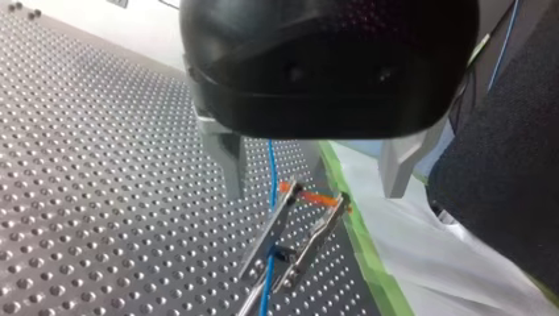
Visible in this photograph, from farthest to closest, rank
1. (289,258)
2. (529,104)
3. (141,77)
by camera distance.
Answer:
1. (529,104)
2. (141,77)
3. (289,258)

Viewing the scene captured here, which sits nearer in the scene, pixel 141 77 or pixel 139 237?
pixel 139 237

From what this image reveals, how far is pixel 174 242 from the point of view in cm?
36.3

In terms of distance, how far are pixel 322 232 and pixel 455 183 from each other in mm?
740

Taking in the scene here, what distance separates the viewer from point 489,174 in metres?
0.791

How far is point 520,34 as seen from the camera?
1.063m

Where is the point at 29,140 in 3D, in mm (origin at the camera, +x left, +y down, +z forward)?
(248, -29, 391)

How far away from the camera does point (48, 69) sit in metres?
0.535

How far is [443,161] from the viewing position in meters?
0.892

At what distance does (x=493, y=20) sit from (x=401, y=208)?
751 millimetres

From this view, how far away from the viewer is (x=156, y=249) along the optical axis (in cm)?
34.6

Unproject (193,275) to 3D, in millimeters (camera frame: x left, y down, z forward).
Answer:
(77, 89, 339)

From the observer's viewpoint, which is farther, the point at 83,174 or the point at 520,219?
the point at 520,219

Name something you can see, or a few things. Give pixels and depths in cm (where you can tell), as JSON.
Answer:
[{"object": "forked clip", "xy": [321, 236], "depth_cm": 19.6}, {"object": "blue cable", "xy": [273, 175]}]

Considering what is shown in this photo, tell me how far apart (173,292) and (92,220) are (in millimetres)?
97

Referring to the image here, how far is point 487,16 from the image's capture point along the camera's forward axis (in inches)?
45.31

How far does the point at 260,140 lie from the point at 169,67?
25.0 cm

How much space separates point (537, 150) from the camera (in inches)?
28.59
